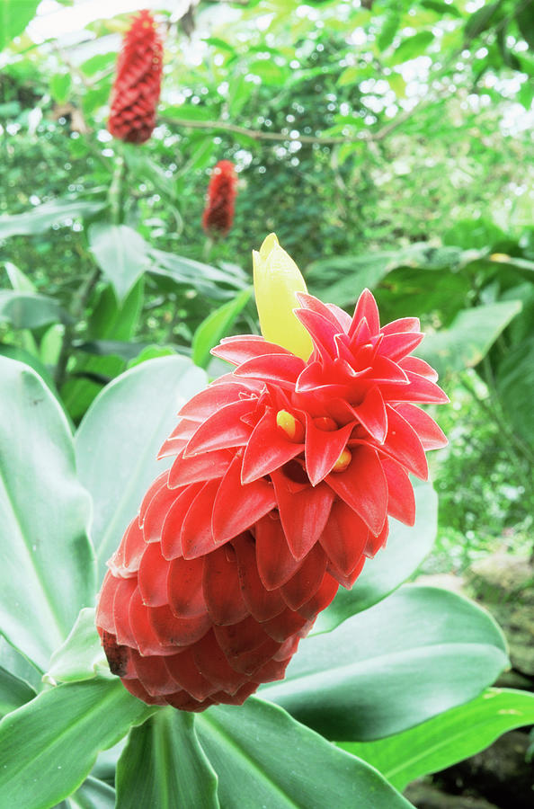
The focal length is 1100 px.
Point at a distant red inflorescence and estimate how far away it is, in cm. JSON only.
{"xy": [137, 82], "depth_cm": 94.2}
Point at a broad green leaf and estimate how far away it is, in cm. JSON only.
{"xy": [392, 666], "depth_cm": 46.4}
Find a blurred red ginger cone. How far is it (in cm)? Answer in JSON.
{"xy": [269, 497], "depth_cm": 34.1}
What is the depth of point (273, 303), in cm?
36.1
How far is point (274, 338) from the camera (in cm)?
36.5
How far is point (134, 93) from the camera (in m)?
0.938
